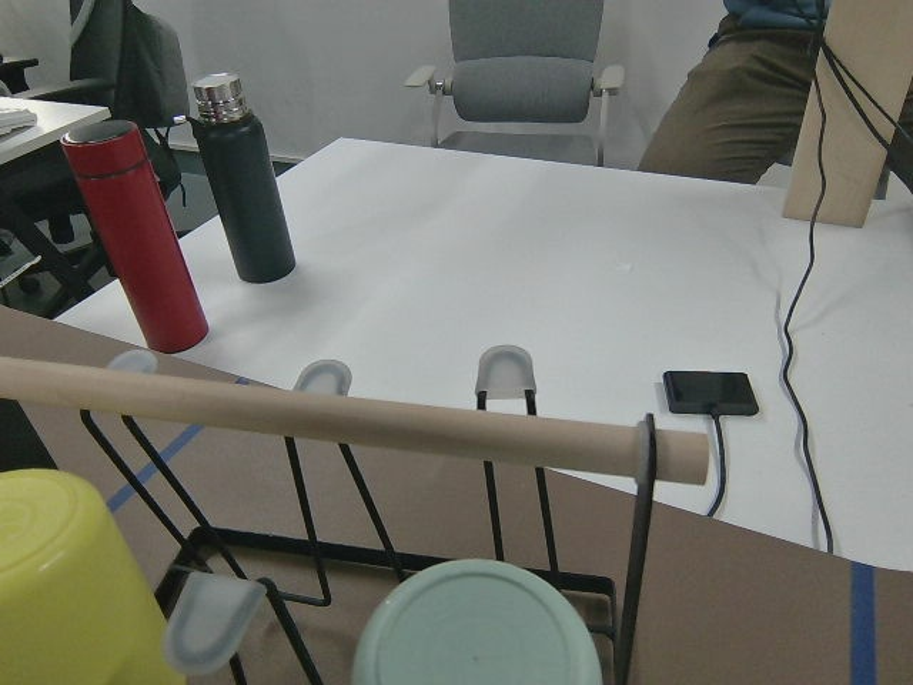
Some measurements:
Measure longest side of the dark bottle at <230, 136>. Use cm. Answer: 23.0
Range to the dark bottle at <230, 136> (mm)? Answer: 688
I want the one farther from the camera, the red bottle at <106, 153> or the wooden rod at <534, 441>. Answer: red bottle
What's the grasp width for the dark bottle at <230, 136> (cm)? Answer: 6.8
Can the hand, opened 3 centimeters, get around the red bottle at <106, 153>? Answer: Nope
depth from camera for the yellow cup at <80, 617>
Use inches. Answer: 7.2
